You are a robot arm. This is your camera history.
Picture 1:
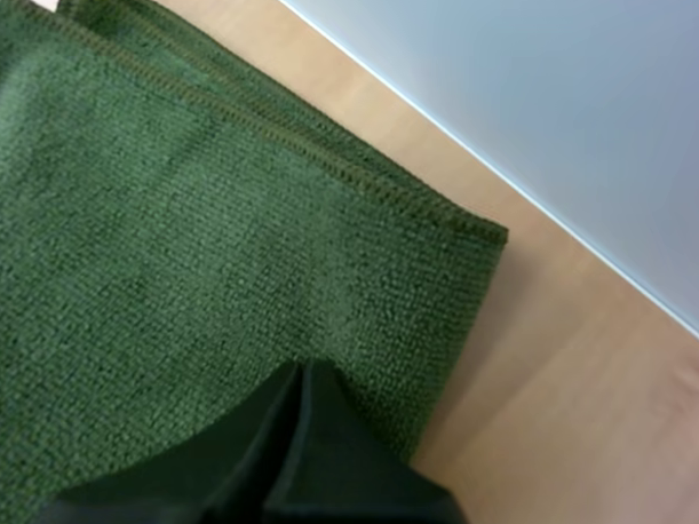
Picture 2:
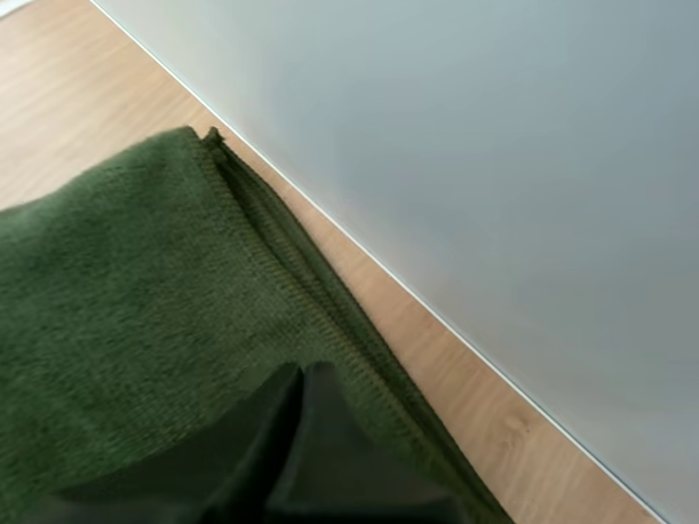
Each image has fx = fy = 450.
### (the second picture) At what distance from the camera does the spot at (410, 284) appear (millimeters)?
Roughly 176 mm

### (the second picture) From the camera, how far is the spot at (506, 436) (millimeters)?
Roughly 152 mm

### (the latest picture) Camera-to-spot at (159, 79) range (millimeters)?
Roughly 224 mm

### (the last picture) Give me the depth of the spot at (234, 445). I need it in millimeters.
Roughly 70 mm

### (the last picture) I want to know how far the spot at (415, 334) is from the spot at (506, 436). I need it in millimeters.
Roughly 47 mm

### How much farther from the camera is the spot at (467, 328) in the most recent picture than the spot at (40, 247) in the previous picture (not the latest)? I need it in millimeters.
31 mm

